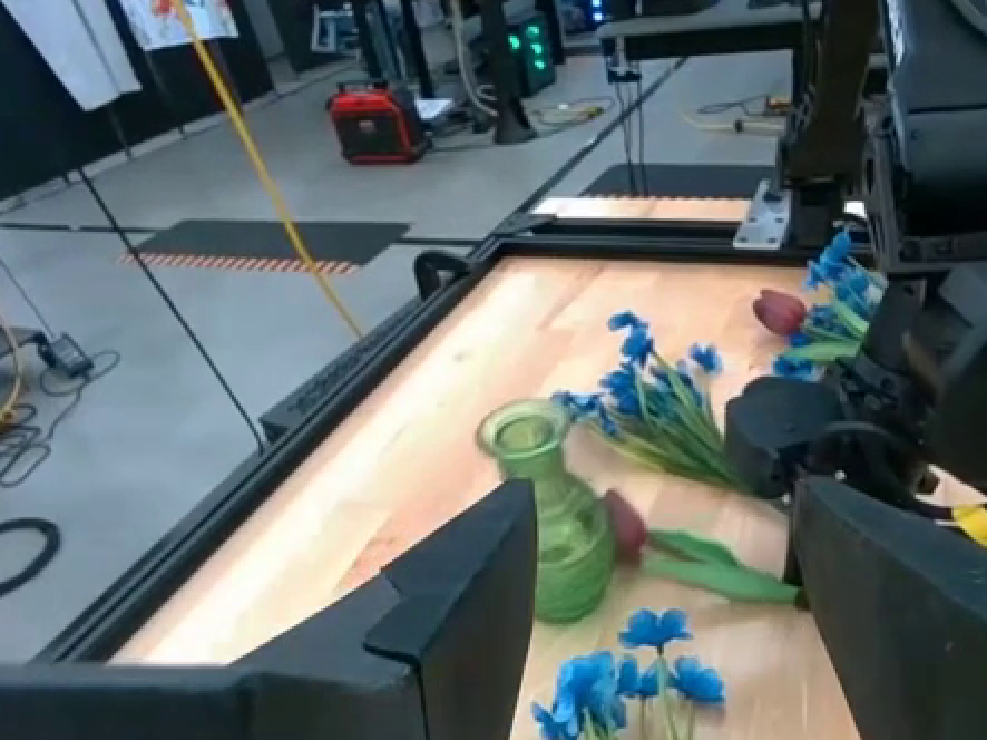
Operator: Compute the distance between the fingertips and the dark red tulip seen at (627, 524). A rough figure will do.
Robot: Distance from the claw tips to the dark red tulip seen at (627, 524) is estimated at 0.36 metres.
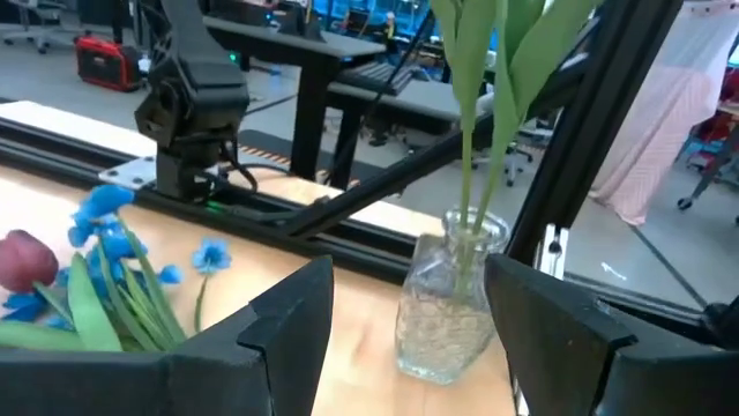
Operator: Compute the distance between the fingertips and the red tulip seen at (23, 260). A rough figure will do.
Robot: Distance from the claw tips to the red tulip seen at (23, 260) is estimated at 0.29 metres.
